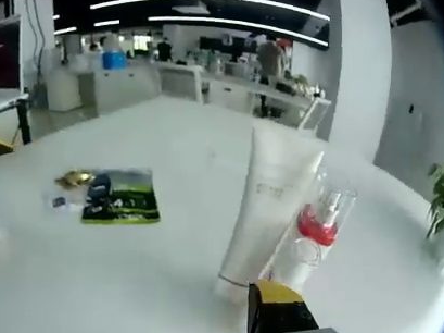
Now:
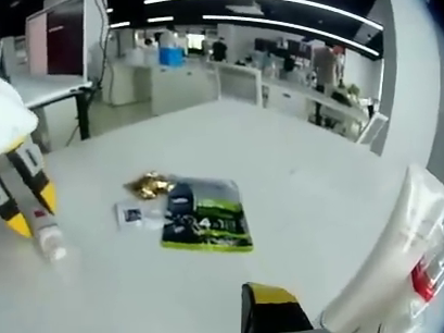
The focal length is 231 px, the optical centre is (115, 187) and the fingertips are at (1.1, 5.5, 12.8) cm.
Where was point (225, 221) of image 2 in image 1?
[136, 200]
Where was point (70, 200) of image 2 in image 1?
[7, 195]
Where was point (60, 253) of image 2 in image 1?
out of view
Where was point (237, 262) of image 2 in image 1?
[146, 232]
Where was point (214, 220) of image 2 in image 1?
[126, 200]
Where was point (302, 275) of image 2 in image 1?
[203, 238]
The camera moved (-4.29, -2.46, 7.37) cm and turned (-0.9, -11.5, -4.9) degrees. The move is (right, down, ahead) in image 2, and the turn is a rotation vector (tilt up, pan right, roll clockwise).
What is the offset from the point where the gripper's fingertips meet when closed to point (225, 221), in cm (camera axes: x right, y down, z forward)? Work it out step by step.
Same point in image 1: (136, 200)
Lens distortion: too large to triangulate
Estimated depth ≈ 28.5 cm
Right of the camera ≈ 14.9 cm
Down from the camera ≈ 4.7 cm
From the fingertips = (right, down, depth) - fingertips = (14.9, 4.7, 28.5) - (1.1, 5.5, 12.8) = (13.8, -0.8, 15.7) cm
If I closed now, would that point be between the fingertips? no
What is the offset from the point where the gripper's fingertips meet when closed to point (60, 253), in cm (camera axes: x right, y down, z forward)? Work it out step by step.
Same point in image 1: out of view, so can't triangulate
Estimated depth ≈ 26.0 cm
Right of the camera ≈ -6.5 cm
Down from the camera ≈ 7.8 cm
From the fingertips = (right, down, depth) - fingertips = (-6.5, 7.8, 26.0) - (1.1, 5.5, 12.8) = (-7.6, 2.3, 13.2) cm
If I closed now, would that point be between the fingertips? no
